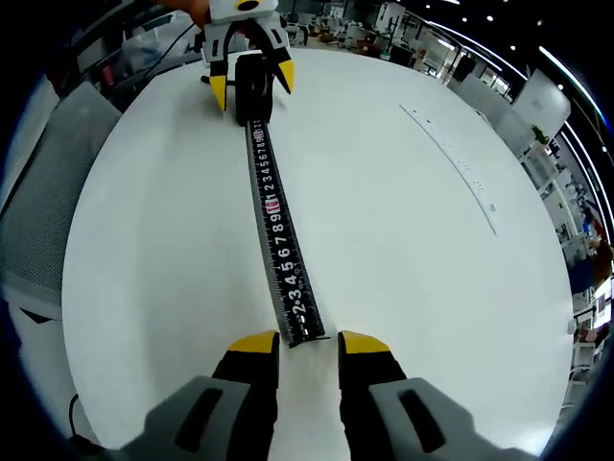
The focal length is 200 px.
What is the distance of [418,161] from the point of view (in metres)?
0.220

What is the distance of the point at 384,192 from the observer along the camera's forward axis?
18.7 cm

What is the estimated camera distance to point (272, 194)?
0.159 m

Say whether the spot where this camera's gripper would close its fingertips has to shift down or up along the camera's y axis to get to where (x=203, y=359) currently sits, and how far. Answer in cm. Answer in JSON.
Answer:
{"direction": "down", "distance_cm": 2.4}

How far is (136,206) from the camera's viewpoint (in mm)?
149

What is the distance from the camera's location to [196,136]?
0.635ft

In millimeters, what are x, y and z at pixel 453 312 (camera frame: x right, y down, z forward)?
(132, 69, 145)

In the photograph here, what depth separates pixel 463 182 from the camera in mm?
223

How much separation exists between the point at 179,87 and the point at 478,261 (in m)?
0.567

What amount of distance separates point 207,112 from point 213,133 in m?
0.062

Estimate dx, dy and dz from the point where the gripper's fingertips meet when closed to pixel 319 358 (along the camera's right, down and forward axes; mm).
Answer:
(3, 21, -4)

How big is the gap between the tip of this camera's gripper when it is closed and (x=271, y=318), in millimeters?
31

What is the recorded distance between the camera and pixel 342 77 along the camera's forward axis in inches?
12.27

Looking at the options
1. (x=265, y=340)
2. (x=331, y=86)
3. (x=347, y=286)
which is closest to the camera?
(x=265, y=340)

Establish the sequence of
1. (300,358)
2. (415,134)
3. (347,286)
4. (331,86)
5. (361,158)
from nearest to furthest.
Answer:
(300,358)
(347,286)
(361,158)
(415,134)
(331,86)

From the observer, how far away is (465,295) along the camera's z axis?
15.3 centimetres

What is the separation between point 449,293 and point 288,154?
208 mm

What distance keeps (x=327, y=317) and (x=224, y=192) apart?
0.134m

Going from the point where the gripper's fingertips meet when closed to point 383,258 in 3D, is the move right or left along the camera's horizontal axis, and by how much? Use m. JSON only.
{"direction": "right", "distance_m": 0.056}

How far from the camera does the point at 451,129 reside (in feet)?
0.970

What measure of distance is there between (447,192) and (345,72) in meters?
0.343

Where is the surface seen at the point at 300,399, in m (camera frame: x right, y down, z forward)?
(-0.007, 0.111, 0.108)

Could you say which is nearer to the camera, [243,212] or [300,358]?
[300,358]

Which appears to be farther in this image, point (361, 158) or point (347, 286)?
point (361, 158)

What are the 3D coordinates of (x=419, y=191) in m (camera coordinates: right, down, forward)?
(0.120, -0.051, 0.197)

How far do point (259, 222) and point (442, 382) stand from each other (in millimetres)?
215

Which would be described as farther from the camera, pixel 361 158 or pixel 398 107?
pixel 398 107
